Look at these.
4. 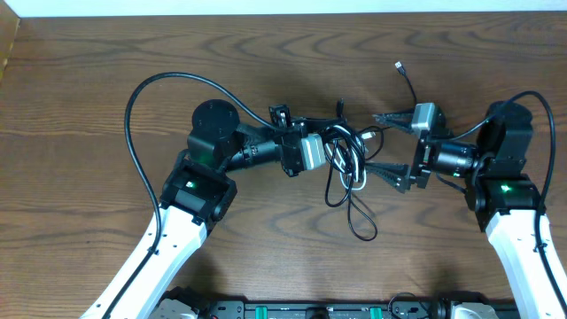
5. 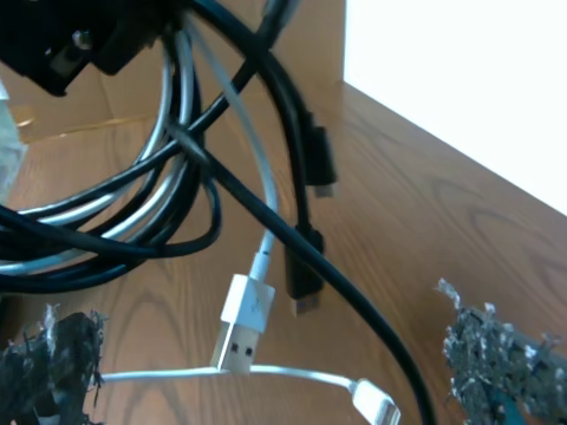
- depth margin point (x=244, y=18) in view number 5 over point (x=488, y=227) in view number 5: 13.6 inches
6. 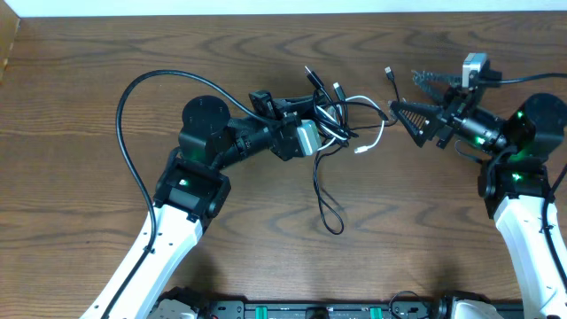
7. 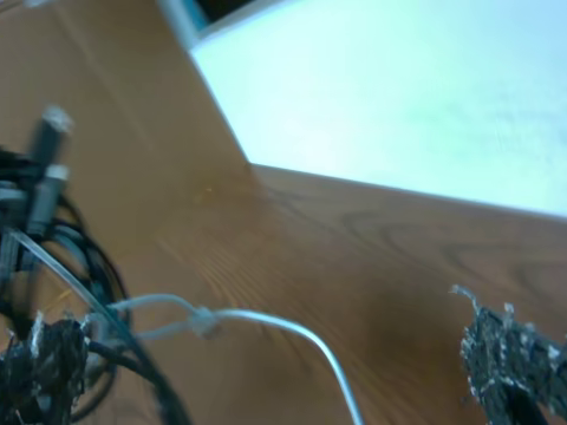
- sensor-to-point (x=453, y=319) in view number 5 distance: 16.4 inches
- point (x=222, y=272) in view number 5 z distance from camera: 19.3 inches
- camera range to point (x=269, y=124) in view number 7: 35.8 inches
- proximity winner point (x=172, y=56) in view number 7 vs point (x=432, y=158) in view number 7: point (x=432, y=158) in view number 7
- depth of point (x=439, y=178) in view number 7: 23.9 inches
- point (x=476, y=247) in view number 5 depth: 19.7 inches
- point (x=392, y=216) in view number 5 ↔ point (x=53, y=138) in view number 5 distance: 30.9 inches
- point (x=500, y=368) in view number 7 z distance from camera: 3.3 inches
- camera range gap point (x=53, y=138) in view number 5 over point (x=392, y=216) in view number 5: 12.1 inches
